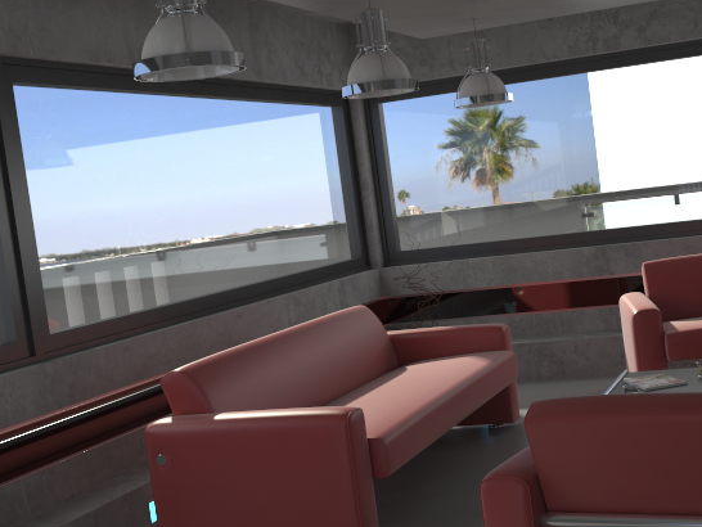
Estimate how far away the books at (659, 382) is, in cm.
598.7
